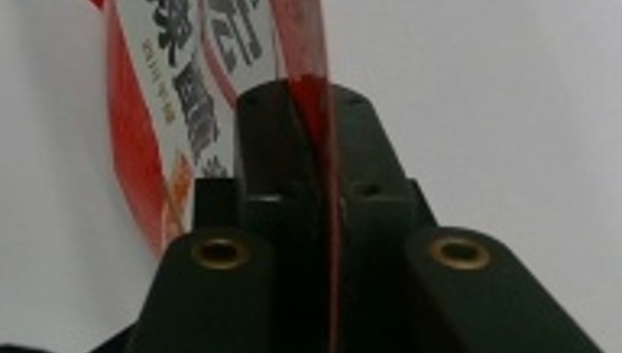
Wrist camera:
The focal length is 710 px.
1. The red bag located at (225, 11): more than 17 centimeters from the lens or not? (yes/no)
No
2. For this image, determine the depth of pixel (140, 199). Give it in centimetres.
~25.0 centimeters
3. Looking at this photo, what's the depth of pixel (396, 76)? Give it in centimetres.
~30.2 centimeters
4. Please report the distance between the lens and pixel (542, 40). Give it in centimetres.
~32.0 centimeters
